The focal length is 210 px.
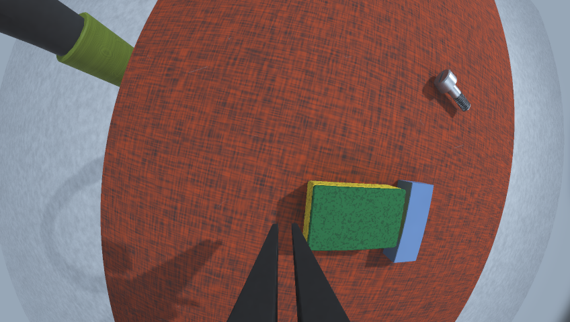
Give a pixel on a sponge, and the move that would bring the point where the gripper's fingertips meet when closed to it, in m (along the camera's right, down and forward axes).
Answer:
[352, 216], offset (0.059, 0.007, 0.044)

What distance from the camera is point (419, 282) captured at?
0.724 ft

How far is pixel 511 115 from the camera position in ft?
0.73

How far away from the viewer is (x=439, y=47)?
21.1 centimetres

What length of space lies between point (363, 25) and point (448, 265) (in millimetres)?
353

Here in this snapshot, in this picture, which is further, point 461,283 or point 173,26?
point 461,283

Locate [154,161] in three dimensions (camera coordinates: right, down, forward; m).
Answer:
(-0.142, 0.000, 0.201)

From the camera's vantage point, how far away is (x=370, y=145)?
0.689ft

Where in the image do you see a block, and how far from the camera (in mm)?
[411,221], 186 mm

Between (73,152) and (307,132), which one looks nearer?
(307,132)

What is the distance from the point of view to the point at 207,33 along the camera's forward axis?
0.20m

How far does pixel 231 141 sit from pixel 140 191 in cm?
12.3

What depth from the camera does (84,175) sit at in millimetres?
993

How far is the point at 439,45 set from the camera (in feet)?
0.69

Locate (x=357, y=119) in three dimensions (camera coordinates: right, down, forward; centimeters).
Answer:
(7.5, -4.3, 20.9)

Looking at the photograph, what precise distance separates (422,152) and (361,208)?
114 millimetres

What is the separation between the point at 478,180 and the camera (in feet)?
0.72

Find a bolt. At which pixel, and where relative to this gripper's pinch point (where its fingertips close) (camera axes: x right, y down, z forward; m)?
[448,85], offset (0.192, -0.131, 0.056)

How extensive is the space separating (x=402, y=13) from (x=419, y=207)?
251mm

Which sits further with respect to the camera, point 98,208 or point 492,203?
point 98,208
